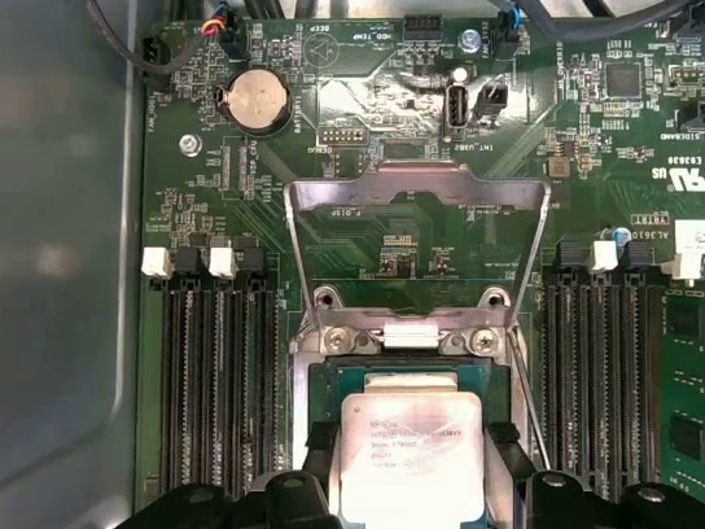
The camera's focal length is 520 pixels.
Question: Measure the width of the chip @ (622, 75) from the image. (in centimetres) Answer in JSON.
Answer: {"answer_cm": 1.2}

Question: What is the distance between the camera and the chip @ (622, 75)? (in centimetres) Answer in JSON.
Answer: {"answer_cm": 17.2}

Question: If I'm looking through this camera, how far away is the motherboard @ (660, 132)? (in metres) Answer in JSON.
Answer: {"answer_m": 0.171}

